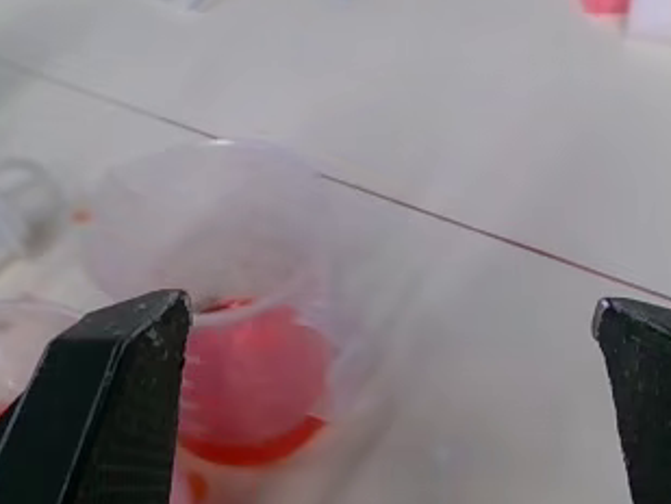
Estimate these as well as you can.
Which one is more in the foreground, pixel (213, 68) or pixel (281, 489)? pixel (281, 489)
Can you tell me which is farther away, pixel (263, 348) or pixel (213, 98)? pixel (213, 98)
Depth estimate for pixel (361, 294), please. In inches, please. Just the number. 13.7
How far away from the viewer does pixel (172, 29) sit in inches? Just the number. 19.8
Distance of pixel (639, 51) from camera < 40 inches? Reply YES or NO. YES.
